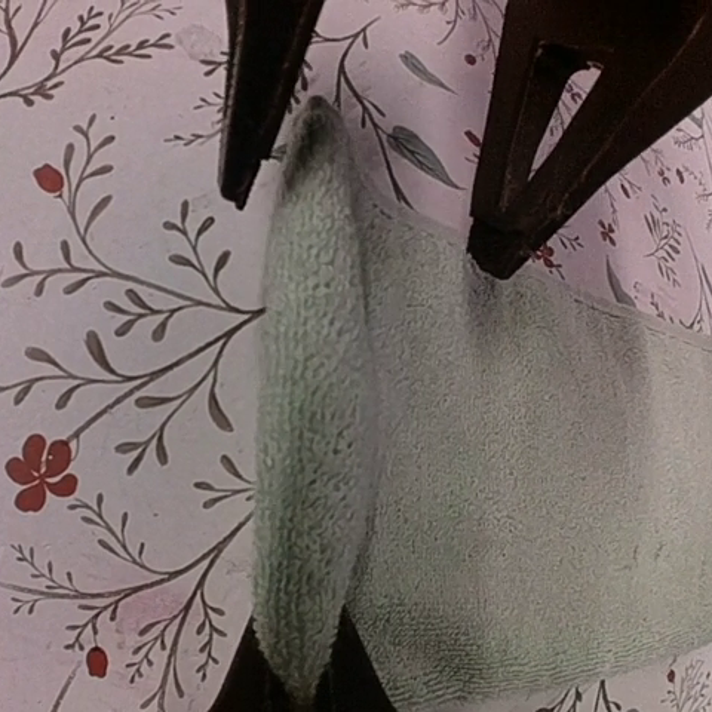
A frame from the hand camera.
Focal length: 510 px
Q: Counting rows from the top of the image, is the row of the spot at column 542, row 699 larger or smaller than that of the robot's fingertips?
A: larger
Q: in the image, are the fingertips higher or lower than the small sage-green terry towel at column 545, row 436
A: lower
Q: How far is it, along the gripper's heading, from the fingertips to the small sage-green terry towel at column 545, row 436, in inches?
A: 2.3 inches
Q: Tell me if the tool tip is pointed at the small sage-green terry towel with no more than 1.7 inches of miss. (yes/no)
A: no
